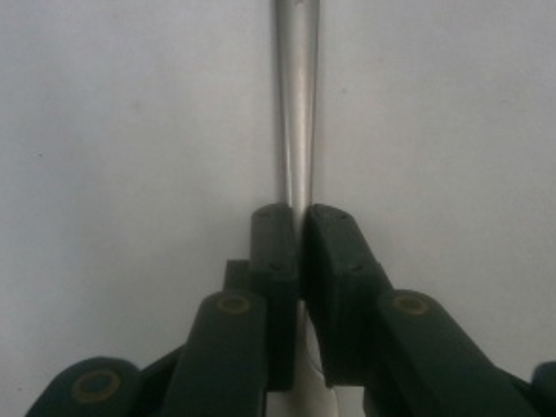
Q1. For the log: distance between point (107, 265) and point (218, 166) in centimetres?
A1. 4.0 centimetres

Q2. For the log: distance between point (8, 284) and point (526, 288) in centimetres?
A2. 14.2 centimetres

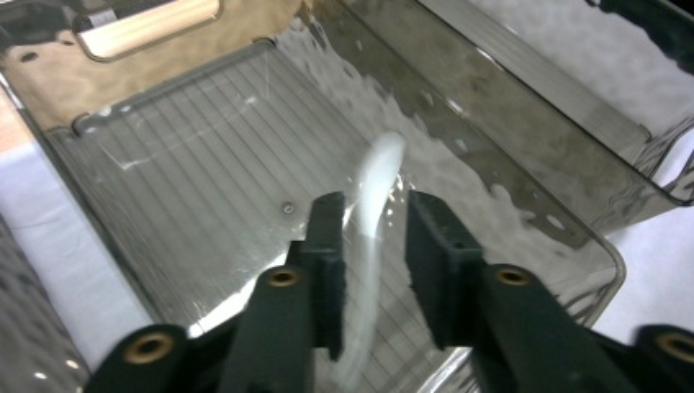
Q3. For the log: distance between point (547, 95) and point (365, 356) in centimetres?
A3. 25.6 centimetres

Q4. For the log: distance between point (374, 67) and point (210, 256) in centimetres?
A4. 13.9 centimetres

